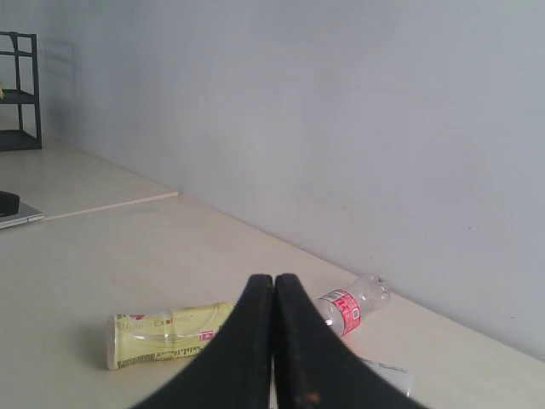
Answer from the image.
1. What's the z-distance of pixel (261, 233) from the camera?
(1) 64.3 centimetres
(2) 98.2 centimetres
2
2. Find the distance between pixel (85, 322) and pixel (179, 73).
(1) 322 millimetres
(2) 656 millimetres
2
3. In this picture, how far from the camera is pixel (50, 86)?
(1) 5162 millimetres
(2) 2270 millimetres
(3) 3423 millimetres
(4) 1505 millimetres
4
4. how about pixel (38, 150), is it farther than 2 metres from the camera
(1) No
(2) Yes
1
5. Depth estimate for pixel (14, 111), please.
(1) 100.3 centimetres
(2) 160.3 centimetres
2
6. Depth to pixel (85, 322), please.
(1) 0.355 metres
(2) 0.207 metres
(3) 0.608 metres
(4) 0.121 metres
3
